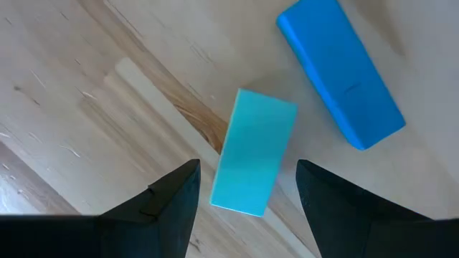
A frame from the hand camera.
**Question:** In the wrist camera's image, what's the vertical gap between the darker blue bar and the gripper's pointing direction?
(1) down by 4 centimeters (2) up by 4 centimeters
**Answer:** (2) up by 4 centimeters

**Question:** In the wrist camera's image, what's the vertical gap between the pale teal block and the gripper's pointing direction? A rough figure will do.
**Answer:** Up by 1 centimeter.

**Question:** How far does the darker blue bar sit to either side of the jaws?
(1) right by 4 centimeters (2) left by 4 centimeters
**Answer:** (1) right by 4 centimeters

